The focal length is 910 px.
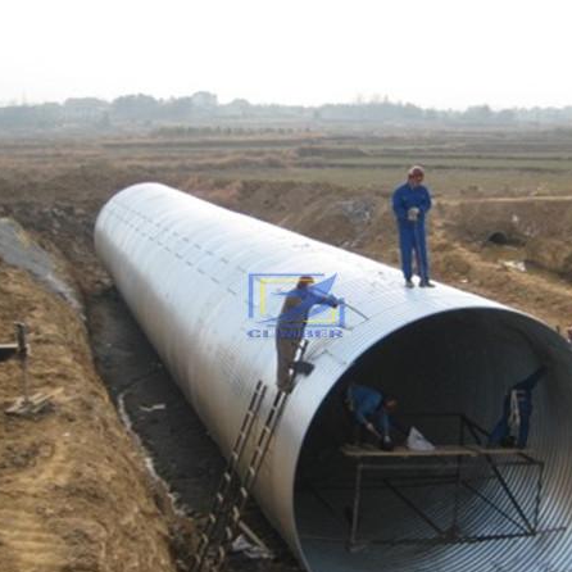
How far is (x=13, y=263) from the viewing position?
70.9ft

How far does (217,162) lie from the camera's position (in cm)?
6318

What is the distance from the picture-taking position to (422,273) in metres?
10.0

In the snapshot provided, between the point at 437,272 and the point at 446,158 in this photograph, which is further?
the point at 446,158

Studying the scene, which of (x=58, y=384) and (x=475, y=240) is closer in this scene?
(x=58, y=384)

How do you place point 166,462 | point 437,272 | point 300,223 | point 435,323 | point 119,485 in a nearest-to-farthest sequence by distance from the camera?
point 119,485 < point 435,323 < point 166,462 < point 437,272 < point 300,223

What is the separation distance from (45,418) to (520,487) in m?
5.69

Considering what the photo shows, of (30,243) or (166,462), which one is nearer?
(166,462)

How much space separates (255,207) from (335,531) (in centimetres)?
3142

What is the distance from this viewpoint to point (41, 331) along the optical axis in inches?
611

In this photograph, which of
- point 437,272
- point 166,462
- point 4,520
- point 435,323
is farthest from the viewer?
point 437,272

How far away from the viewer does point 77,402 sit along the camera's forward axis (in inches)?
468

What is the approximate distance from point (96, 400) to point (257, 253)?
3094 mm

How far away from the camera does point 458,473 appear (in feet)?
31.1

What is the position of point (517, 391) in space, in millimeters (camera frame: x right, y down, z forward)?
(2569, 1174, 10095)

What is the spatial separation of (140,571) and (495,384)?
16.4 ft

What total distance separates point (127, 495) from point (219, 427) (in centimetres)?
233

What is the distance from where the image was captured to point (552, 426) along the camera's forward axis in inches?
409

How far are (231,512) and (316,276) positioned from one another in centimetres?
296

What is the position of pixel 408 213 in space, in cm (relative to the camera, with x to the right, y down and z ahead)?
(139, -82, 1041)

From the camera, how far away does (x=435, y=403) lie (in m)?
11.9

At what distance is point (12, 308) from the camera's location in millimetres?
16818

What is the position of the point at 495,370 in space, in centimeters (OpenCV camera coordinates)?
(257, 103, 1118)
